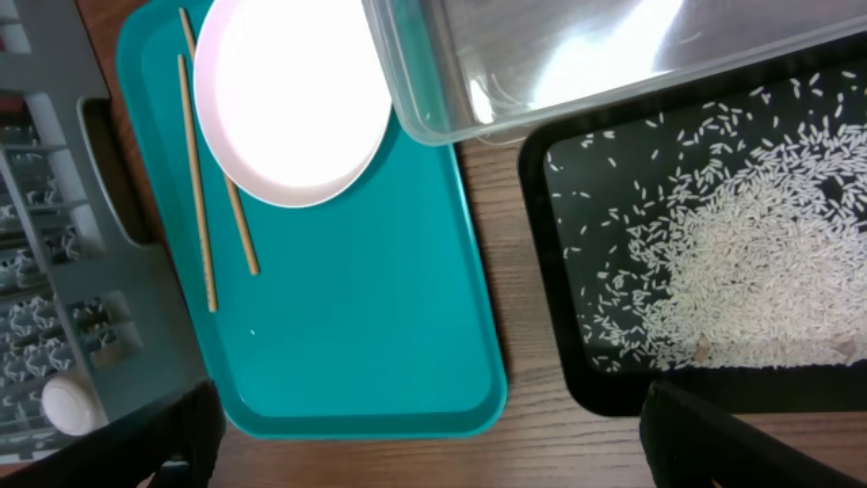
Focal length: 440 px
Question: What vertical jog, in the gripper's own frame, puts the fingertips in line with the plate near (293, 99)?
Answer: up 2.9 centimeters

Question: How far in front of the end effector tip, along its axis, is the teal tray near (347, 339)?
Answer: around 24.2 centimeters

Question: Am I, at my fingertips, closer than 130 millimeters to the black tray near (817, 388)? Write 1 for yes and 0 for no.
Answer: 0

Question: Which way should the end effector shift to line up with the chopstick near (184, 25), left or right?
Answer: left

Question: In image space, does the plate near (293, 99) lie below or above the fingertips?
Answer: above

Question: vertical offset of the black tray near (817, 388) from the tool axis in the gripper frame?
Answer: down 11.2 centimeters

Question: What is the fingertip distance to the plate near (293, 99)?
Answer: around 32.1 centimeters

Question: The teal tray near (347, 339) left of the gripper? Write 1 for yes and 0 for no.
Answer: 1

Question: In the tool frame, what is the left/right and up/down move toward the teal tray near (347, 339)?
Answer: left 7.4 centimeters and down 16.6 centimeters

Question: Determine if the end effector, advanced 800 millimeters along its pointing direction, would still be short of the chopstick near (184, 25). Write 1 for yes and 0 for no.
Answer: 0

